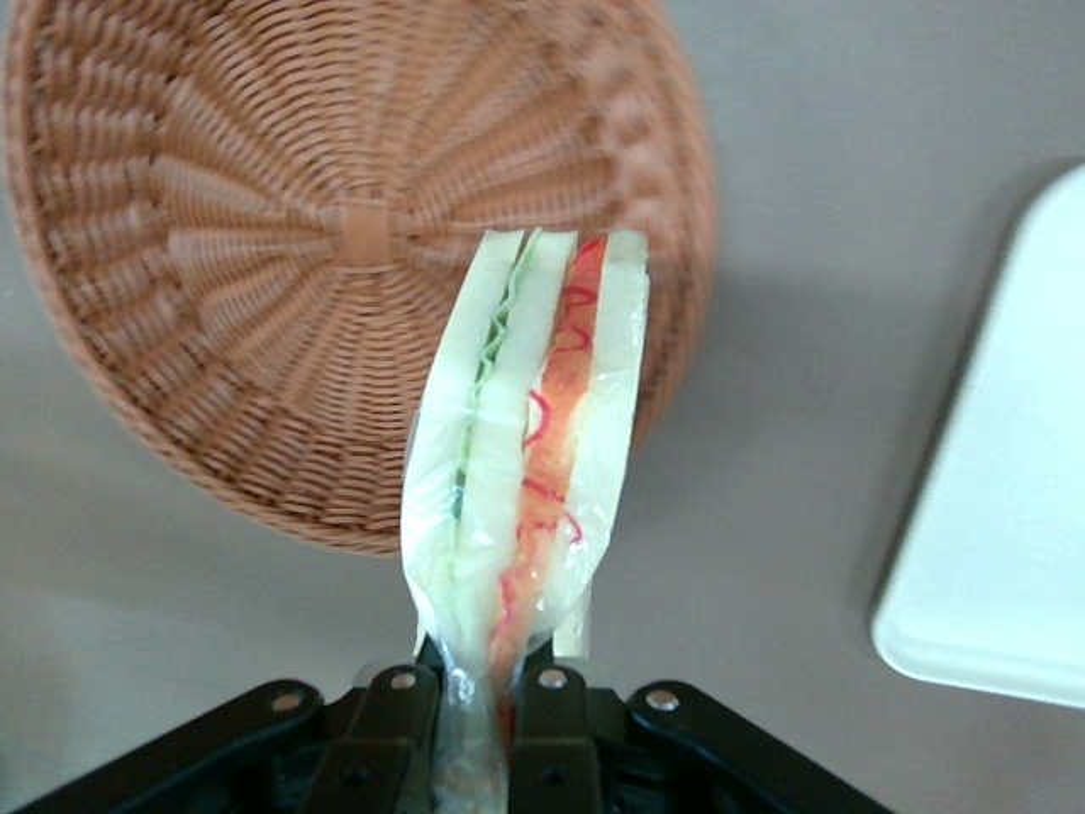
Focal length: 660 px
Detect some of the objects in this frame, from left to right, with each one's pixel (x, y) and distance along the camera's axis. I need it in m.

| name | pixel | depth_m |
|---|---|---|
| brown wicker basket | [255, 228] | 0.309 |
| white plastic tray | [985, 589] | 0.338 |

